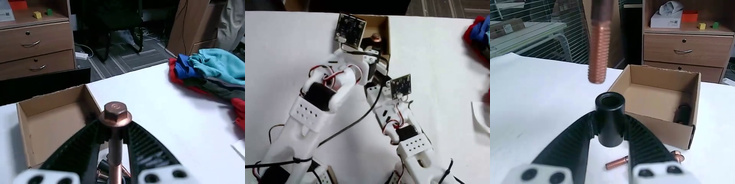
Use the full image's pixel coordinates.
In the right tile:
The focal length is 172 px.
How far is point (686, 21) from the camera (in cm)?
119.0
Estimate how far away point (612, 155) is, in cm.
26.6
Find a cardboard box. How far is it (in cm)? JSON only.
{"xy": [661, 102], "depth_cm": 35.8}
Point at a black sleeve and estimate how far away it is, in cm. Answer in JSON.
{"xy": [610, 119], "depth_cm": 11.5}
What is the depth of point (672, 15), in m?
1.120
